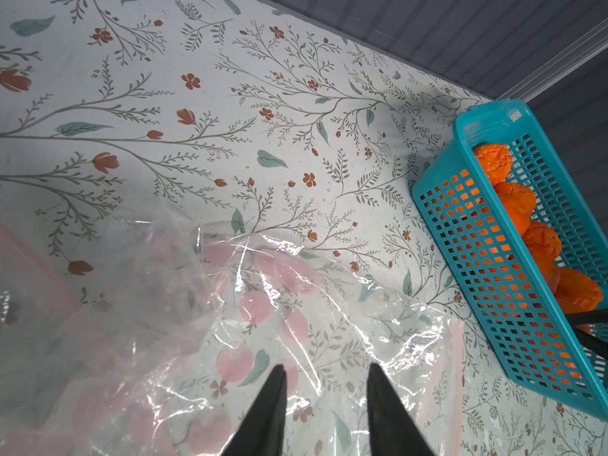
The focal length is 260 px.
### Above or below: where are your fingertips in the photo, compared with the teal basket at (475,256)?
below

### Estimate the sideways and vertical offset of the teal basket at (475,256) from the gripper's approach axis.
right by 178 millimetres, down by 76 millimetres

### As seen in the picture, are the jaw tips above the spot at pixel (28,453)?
yes

